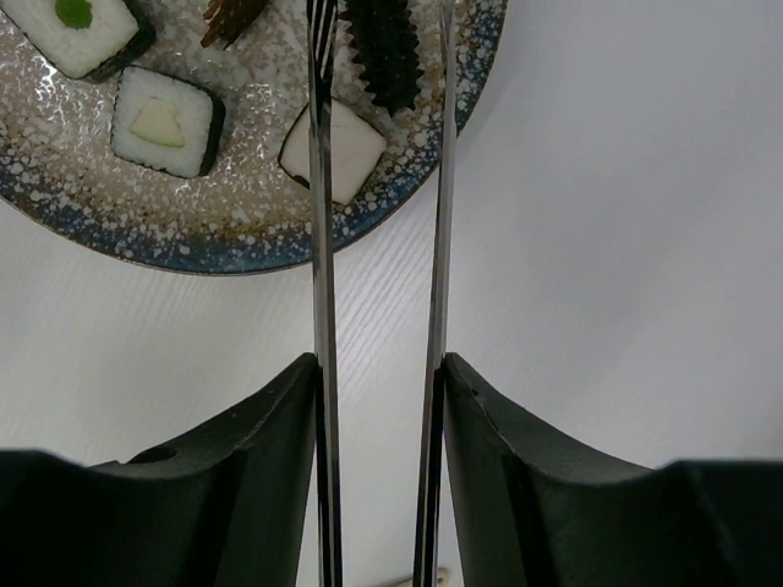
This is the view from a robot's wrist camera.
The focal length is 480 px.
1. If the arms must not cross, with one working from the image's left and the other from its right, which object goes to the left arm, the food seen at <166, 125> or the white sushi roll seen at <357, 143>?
The food
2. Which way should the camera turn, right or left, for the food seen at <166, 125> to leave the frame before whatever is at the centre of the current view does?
Right
